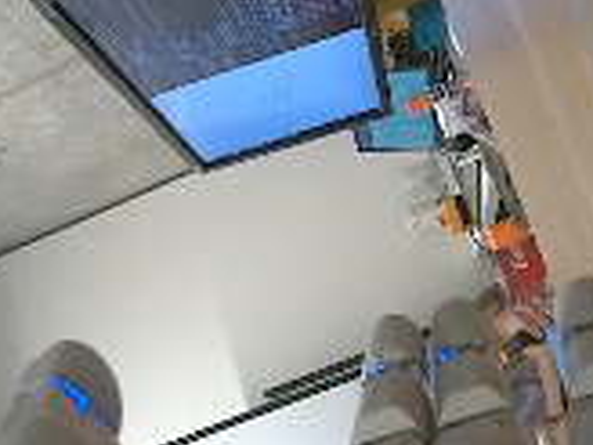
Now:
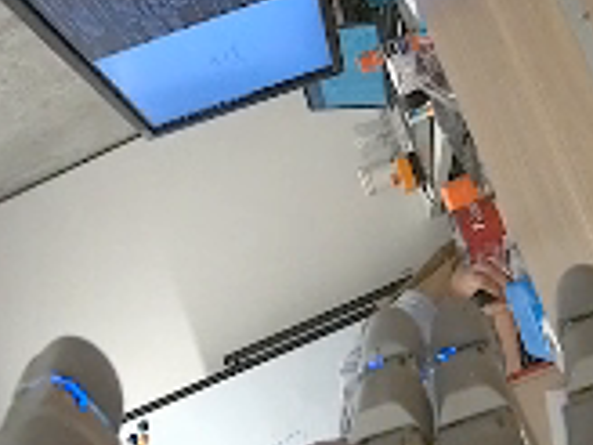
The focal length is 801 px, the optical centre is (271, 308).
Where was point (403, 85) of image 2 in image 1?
[450, 128]
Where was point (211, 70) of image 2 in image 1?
[262, 109]
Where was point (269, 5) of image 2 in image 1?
[319, 48]
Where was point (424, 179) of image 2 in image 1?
[472, 222]
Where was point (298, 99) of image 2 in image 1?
[346, 139]
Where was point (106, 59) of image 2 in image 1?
[163, 96]
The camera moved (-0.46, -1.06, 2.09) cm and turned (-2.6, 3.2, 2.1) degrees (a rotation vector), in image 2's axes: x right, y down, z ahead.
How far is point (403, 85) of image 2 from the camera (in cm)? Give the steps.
Same point in image 1: (450, 128)
Lens distortion: small, but non-square pixels can throw off triangulation
Estimated depth ≈ 133.0 cm
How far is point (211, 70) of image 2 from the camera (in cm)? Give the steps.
Same point in image 1: (262, 109)
Lens distortion: small, but non-square pixels can throw off triangulation
Estimated depth ≈ 127.0 cm
